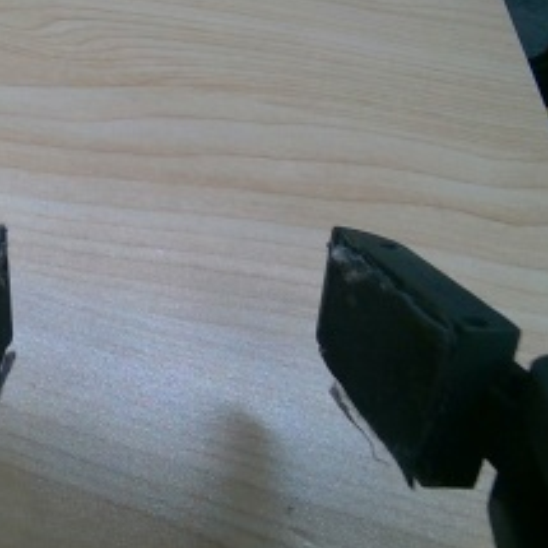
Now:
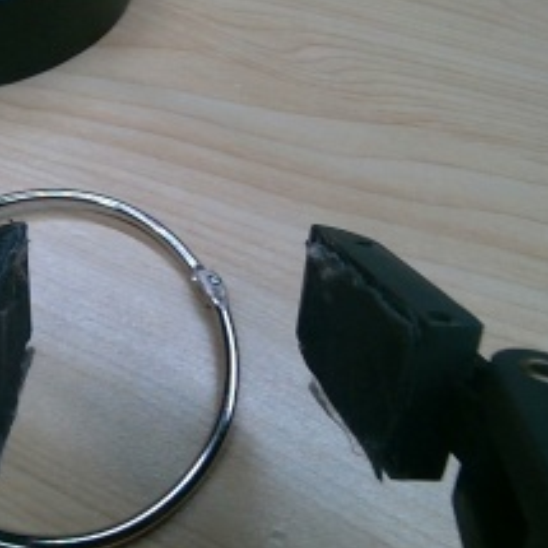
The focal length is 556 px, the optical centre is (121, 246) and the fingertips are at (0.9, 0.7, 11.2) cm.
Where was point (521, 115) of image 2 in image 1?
[260, 64]
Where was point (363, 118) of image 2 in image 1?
[107, 83]
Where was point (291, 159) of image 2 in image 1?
[31, 131]
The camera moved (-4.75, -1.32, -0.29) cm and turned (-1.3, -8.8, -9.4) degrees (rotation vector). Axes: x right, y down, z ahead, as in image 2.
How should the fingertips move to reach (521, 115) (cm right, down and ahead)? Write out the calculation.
Same point in image 1: (260, 64)
Lens distortion: small
Corrected for the turn = (260, 64) rotated by (1.3, 8.8, 9.4) degrees = (388, 73)
Disparity in x = 388 - 521 = -133 px
Pixels from centre = 388 - 121 = 267 px
Depth = (focal length * move right - pixels from centre * move ahead) / disparity = (556 * (-4.75) - 267 * (-0.29)) / (-133) = (-2641 - (-77.43)) / (-133) = -2563.57 / (-133) = 19.3 cm
Right of the camera ~ 14.1 cm
Down from the camera ~ -4.6 cm
From the fingertips = (right, down, depth) - fingertips = (14.1, -4.6, 19.3) - (0.9, 0.7, 11.2) = (13.2, -5.3, 8.1) cm
Between the fingers? no
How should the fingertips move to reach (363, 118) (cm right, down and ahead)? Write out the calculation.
Same point in image 1: (107, 83)
Lens distortion: small
Corrected for the turn = (107, 83) rotated by (1.3, 8.8, 9.4) degrees = (221, 74)
Disparity in x = 221 - 363 = -142 px
Pixels from centre = 221 - 121 = 100 px
Depth = (focal length * move right - pixels from centre * move ahead) / disparity = (556 * (-4.75) - 100 * (-0.29)) / (-142) = (-2641 - (-29)) / (-142) = -2612 / (-142) = 18.4 cm
Right of the camera = (x - centre x) * depth / focal length = (363 - 121) * 18.4 / 556 = 8.0 cm
Down from the camera = (y - centre y) * depth / focal length = (118 - 246) * 18.4 / 556 = -4.2 cm
From the fingertips = (right, down, depth) - fingertips = (8.0, -4.2, 18.4) - (0.9, 0.7, 11.2) = (7.1, -4.9, 7.2) cm
Between the fingers? no
